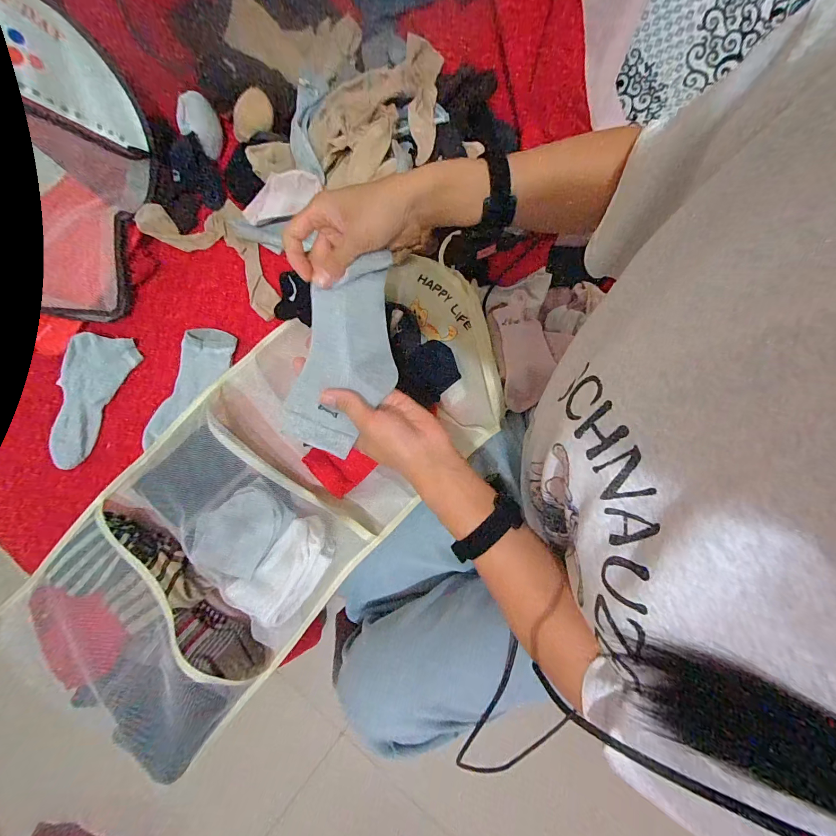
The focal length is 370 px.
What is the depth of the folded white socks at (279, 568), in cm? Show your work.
Opposite edges: (235, 609), (323, 523)
Actual size: about 15.6 cm
Size in the image = sqrt((323 - 235)^2 + (609 - 523)^2) = 123 px
Depth = focal length * actual size / size in the image = 370 * 15.6 / 123 = 46.9 cm
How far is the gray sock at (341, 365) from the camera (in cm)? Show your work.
Opposite edges: (379, 251), (334, 456)
Actual size: about 21.8 cm
Size in the image = sqrt((379 - 334)^2 + (456 - 251)^2) = 210 px
Depth = focal length * actual size / size in the image = 370 * 21.8 / 210 = 38.4 cm
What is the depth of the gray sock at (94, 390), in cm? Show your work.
Opposite edges: (128, 338), (57, 468)
Actual size: about 21.9 cm
Size in the image = sqrt((128 - 57)^2 + (468 - 338)^2) = 148 px
Depth = focal length * actual size / size in the image = 370 * 21.9 / 148 = 54.7 cm
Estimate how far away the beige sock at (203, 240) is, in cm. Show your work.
Opposite edges: (144, 205), (279, 302)
Actual size: about 27.0 cm
Size in the image = sqrt((279 - 144)^2 + (302 - 205)^2) = 166 px
Depth = focal length * actual size / size in the image = 370 * 27.0 / 166 = 60.2 cm
